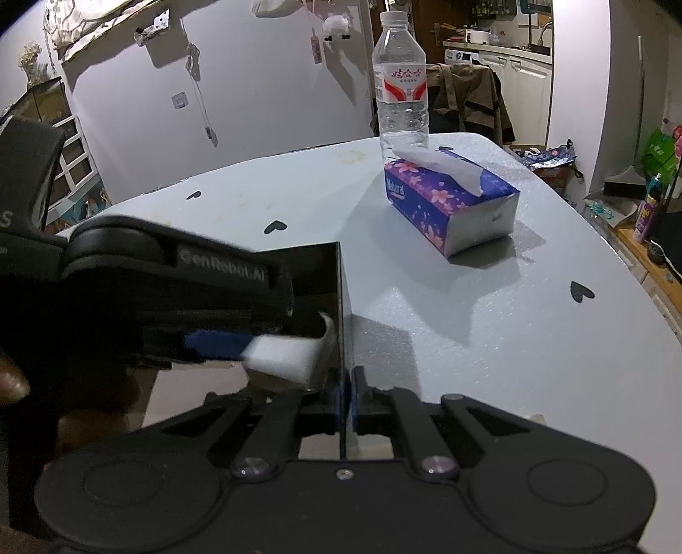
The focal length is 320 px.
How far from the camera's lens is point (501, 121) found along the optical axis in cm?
91.0

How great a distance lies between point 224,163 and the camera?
1.047m

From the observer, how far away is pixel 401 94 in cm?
31.6

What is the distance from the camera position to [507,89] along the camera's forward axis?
1578 millimetres

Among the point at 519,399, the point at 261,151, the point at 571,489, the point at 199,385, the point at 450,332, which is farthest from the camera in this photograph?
the point at 261,151

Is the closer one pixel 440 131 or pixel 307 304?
pixel 307 304

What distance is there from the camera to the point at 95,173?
92.7 centimetres

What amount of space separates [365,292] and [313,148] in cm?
37.7

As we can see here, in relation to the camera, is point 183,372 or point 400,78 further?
point 400,78

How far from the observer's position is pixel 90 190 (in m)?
0.904

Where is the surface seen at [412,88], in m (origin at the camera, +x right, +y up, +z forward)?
(0.076, 0.243, 0.311)

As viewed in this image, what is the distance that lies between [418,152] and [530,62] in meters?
1.862

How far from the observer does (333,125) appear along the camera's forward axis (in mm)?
1008

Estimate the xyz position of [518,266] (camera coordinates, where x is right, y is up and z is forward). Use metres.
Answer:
(0.156, 0.026, 0.259)

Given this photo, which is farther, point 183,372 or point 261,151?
point 261,151

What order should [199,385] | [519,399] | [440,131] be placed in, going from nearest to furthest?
[519,399], [199,385], [440,131]

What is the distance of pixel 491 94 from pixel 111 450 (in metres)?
1.189

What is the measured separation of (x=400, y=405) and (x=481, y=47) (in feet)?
8.634

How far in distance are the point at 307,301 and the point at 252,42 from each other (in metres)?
1.026

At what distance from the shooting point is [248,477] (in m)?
0.048

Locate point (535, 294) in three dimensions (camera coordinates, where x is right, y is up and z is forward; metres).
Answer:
(0.158, 0.001, 0.234)

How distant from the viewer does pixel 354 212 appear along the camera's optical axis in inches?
13.87

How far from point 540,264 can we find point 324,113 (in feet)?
3.193
